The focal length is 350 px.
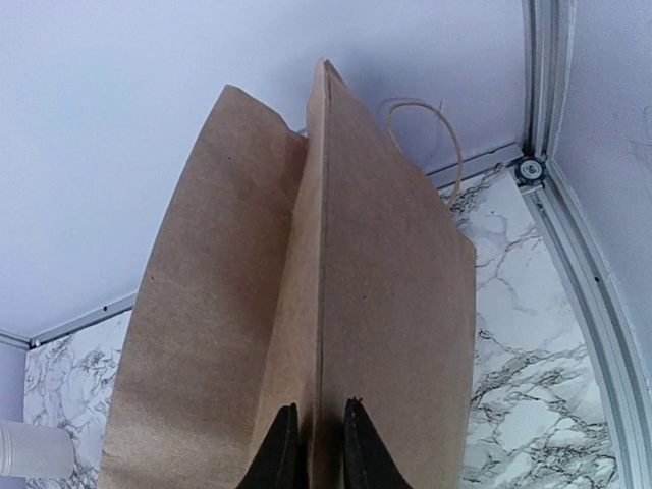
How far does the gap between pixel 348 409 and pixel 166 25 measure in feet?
0.86

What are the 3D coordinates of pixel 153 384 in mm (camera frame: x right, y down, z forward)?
(-69, 60, 127)

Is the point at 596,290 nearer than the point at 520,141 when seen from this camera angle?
Yes

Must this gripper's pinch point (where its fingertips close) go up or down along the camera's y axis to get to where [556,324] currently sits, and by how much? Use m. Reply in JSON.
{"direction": "down", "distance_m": 0.025}

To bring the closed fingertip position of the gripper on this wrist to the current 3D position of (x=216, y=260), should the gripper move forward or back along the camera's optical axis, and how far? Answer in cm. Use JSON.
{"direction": "forward", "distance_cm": 5.9}

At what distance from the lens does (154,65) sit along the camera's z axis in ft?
0.77

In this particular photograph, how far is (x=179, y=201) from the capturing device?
0.498 ft

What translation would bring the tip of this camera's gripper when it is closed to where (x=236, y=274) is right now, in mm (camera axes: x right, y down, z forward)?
(-37, -37, 61)

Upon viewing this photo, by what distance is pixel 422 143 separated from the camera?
0.35 m

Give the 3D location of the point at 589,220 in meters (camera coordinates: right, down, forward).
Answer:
(0.305, -0.023, 0.314)

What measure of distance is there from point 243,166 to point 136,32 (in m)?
0.16

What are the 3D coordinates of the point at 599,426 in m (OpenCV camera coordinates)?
(0.250, 0.164, 0.211)

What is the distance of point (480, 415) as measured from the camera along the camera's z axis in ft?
0.88

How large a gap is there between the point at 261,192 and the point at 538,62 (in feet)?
0.94

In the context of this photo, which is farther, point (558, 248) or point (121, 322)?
point (121, 322)

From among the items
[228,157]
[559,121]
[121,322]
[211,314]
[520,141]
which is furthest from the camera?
[121,322]

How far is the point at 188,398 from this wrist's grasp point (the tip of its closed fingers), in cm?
6.8

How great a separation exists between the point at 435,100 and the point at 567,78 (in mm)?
138

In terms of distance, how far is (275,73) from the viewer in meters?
0.26

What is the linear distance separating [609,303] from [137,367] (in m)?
0.40

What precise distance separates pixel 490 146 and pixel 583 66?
0.526 ft

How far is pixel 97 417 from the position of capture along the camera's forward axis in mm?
472

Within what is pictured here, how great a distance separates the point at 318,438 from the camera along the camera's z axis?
8.1 centimetres

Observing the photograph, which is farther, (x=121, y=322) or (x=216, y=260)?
(x=121, y=322)

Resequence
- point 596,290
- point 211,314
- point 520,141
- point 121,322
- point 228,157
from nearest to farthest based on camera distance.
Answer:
point 211,314 < point 228,157 < point 596,290 < point 520,141 < point 121,322

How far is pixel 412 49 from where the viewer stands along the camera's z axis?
256mm

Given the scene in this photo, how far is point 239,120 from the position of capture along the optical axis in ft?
0.59
